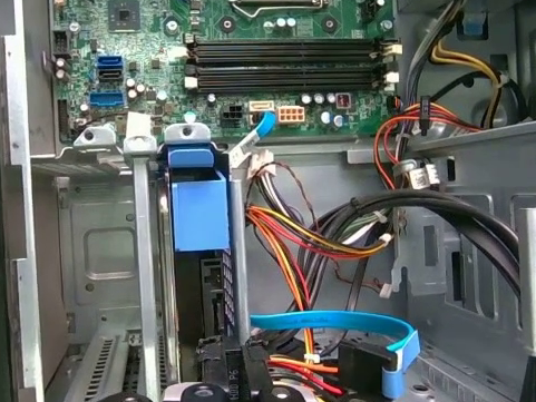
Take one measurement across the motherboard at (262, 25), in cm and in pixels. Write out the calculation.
Actual span ≈ 24.6 cm
Edge pixels: (53, 30), (393, 23)
Apparent span = √((393 - 53)² + (30 - 23)²) = 340 px
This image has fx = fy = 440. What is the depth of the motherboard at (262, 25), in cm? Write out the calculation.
Distance from the camera = focal length × actual span / apparent span = 440 × 24.6 / 340 = 31.8 cm
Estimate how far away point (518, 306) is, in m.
0.226
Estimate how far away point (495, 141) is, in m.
0.237
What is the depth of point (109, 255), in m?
0.320
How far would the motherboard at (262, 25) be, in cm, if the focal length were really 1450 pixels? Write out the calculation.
Distance from the camera = focal length × actual span / apparent span = 1450 × 24.6 / 340 = 104.9 cm
